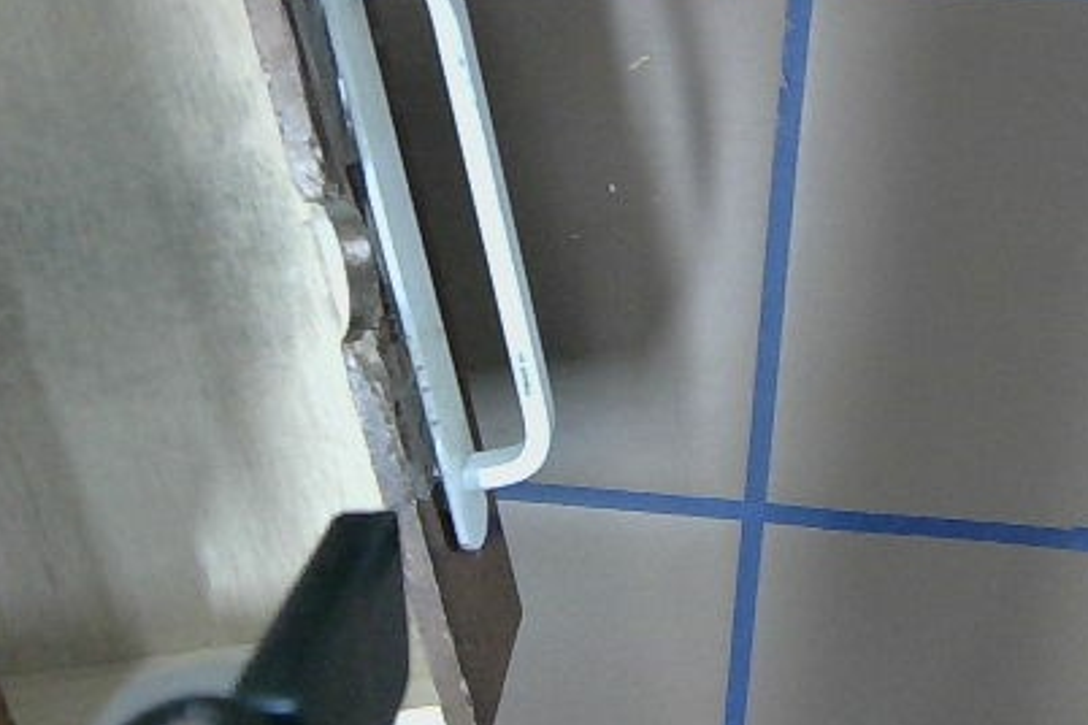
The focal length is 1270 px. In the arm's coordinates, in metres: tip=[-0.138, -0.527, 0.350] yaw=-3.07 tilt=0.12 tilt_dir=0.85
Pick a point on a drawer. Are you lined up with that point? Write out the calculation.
Drawer: pixel (109, 374)
Going straight down, the gripper lands at: (817, 68)
Gap right in the image ≈ -0.227 m
Gap up in the image ≈ -0.079 m
Image right, in the arm's axes = (cos(yaw), sin(yaw)) = (cos(-3.07), sin(-3.07)) = (-0.997, -0.072)
Image up, in the arm's axes = (-sin(yaw), cos(yaw)) = (0.072, -0.997)
Move = gap right × image right + gap up × image up = -0.227 × (-0.997, -0.072) + (-0.079) × (0.072, -0.997) = (0.221, 0.095) m
Target = tip + move = (-0.138, -0.527) + (0.221, 0.095) = (0.083, -0.432) m
Distance to move = √(0.221² + 0.095²) = 0.241 m
Lined up (within 0.02 m)? 0.241 ≥ 0.02, so no
